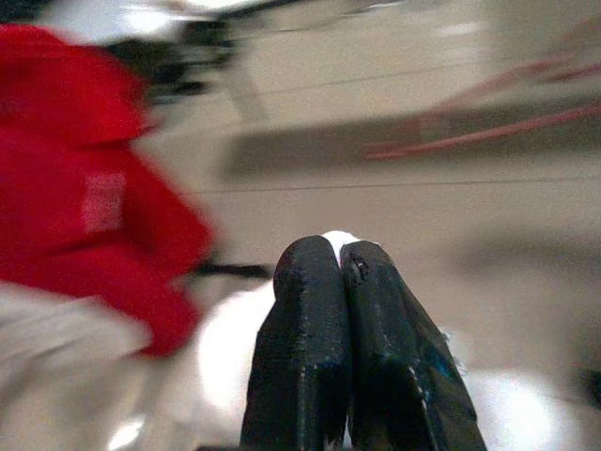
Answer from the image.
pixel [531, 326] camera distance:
0.818 meters
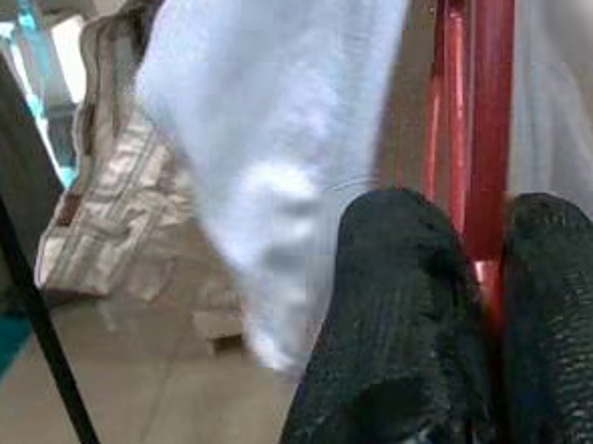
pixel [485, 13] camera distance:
0.090 meters
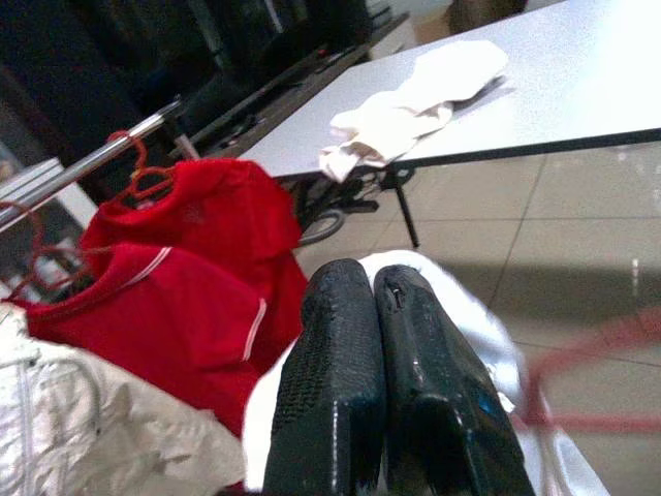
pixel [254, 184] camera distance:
0.715 meters
